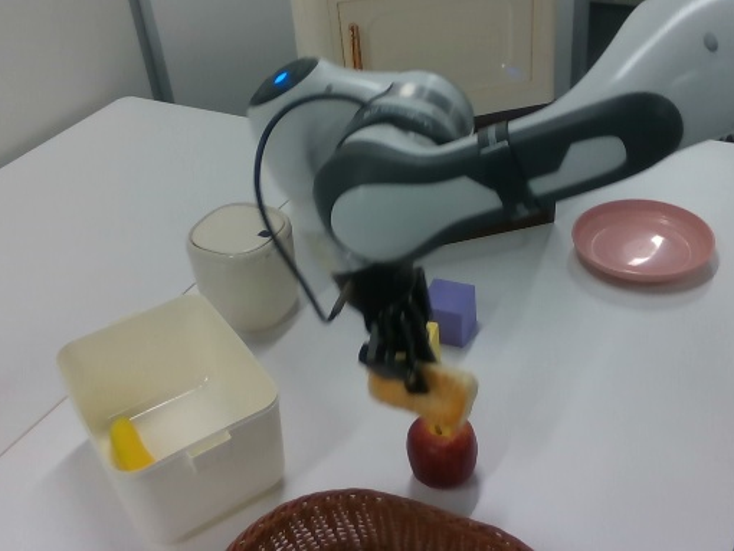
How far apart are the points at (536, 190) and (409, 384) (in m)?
0.343
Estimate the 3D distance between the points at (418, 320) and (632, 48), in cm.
38.4
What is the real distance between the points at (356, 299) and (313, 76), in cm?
21.9
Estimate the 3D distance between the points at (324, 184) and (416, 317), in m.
0.276
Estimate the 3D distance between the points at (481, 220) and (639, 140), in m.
0.119
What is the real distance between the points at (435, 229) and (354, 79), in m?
0.151
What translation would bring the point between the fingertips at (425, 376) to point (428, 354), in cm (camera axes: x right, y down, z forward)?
0.3, -2.2, 0.1
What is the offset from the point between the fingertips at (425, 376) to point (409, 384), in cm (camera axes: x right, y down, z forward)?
-1.7, 0.3, -3.0
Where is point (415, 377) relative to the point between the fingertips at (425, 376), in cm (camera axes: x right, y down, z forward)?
-1.2, -0.5, -3.4
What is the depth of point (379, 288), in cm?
78.6
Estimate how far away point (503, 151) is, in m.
0.577
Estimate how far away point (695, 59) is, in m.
0.553
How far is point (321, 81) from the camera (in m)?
0.689
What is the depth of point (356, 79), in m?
0.692
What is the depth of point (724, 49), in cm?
54.8
